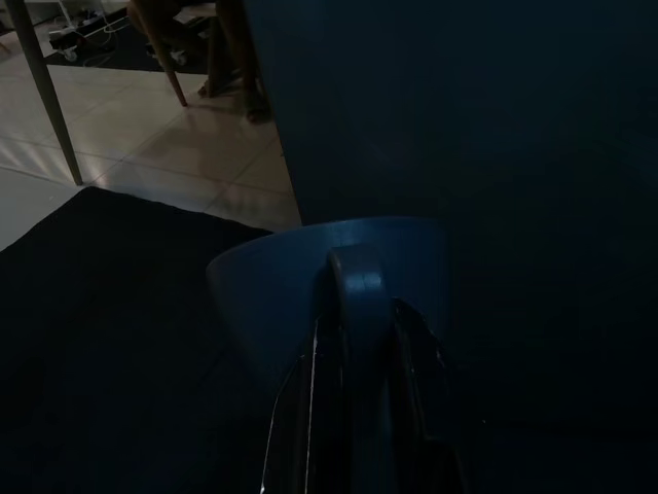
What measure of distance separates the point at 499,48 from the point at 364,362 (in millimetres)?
247

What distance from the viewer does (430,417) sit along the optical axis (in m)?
0.072

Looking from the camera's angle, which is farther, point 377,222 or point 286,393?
point 377,222

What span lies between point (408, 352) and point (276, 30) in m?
0.272

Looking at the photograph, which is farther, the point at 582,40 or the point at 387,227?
the point at 582,40

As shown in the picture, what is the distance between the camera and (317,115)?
0.329 metres

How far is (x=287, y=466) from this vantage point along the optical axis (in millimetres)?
68

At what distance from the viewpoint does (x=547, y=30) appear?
0.824 ft

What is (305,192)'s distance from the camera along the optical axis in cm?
38.7

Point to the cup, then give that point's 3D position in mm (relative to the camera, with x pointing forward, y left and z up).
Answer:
[268,298], at (121, 18, -17)

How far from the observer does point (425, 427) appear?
71mm

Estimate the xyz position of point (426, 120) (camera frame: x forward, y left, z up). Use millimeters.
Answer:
(309, -72, 88)

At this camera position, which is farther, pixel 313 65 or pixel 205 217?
pixel 205 217

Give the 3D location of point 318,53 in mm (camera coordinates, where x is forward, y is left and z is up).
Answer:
(295, 8, 132)

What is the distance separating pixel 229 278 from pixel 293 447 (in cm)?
6.6

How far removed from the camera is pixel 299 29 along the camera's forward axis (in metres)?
0.286

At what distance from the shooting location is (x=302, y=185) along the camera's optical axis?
1.253ft

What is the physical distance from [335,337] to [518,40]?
0.825 ft
